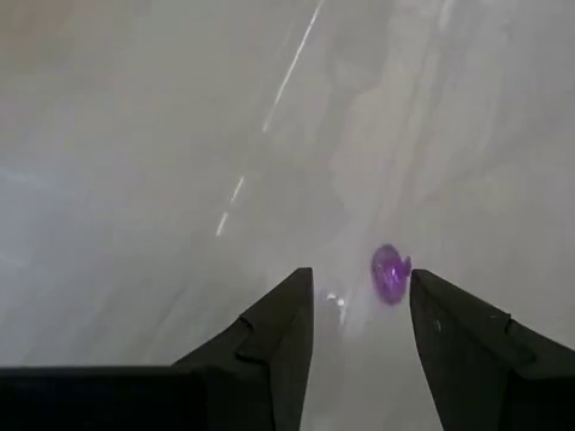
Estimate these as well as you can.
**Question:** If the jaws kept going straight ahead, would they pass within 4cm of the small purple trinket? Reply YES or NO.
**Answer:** YES

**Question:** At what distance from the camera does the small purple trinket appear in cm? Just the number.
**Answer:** 17

